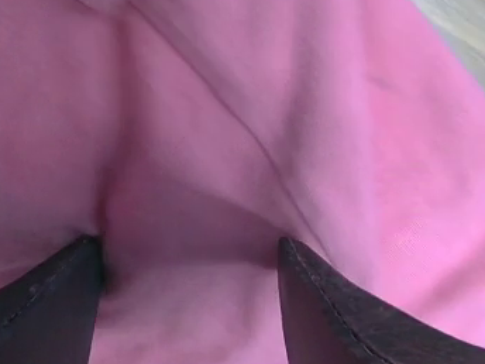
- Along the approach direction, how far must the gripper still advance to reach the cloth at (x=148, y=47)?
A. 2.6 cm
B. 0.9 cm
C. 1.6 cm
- A
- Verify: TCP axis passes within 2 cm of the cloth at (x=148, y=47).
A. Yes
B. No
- B
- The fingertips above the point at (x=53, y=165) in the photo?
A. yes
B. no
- B
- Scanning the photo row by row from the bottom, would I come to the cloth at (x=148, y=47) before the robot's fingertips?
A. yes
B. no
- B
